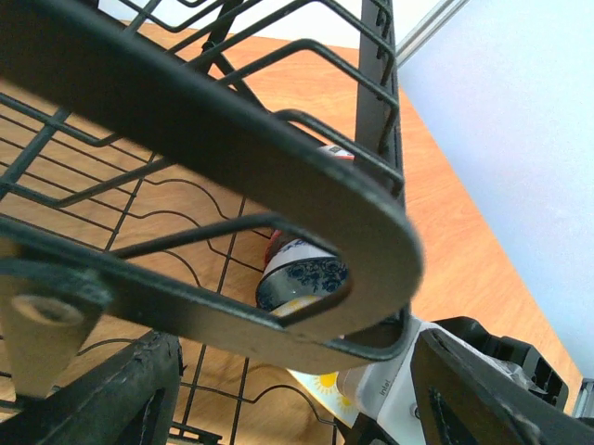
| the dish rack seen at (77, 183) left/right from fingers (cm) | 16.9 to the left |
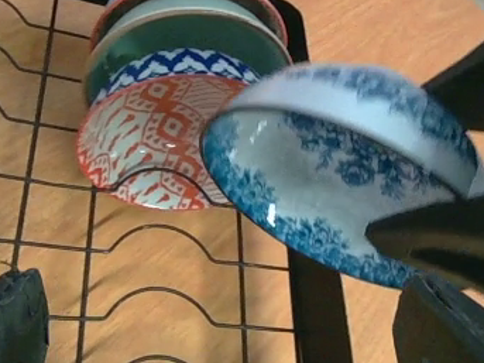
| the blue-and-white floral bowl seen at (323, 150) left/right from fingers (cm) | 4.1 to the right |
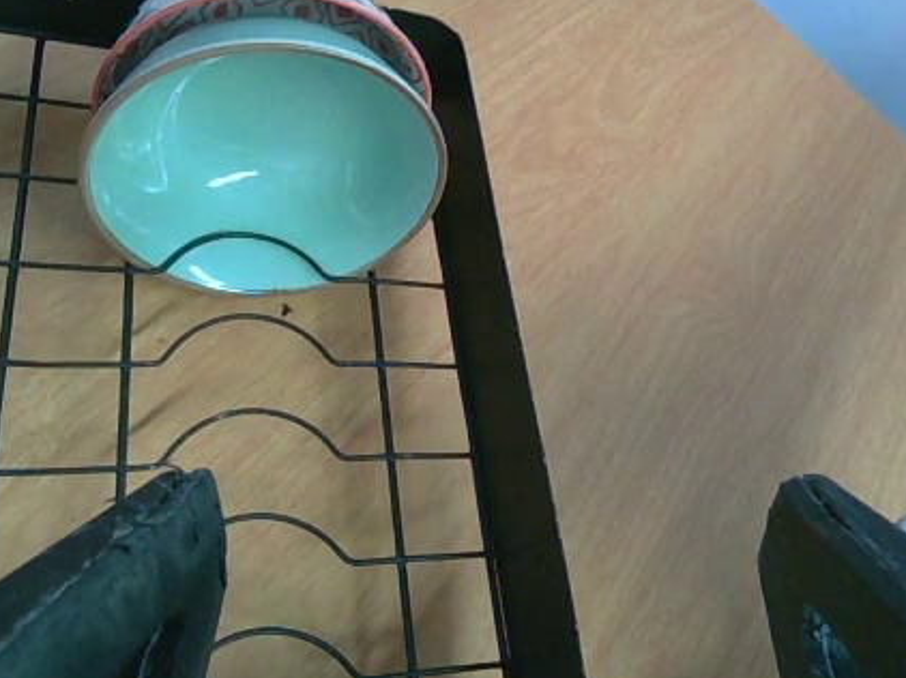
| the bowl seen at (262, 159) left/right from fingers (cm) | 8.9 to the left |
